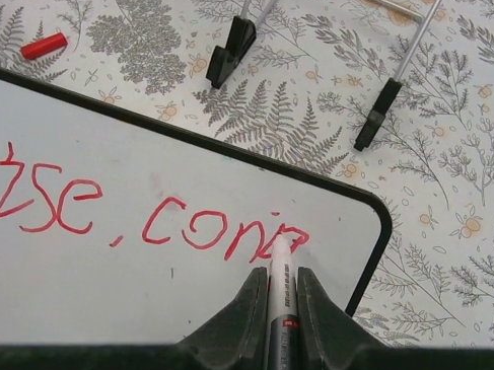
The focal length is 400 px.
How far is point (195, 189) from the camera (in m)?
0.22
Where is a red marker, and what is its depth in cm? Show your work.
Position in the image: (46, 46)
Opposite edges: (22, 55), (65, 38)
Size in the image = √((65 - 22)² + (55 - 38)²) = 46 px
True size ≈ 4.2 cm
Depth = focal length × true size / size in the image = 400 × 4.2 / 46 = 36.5 cm
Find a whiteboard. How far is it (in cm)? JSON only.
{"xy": [79, 172], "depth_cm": 22.0}
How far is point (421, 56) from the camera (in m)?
0.40
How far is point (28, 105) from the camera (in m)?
0.21
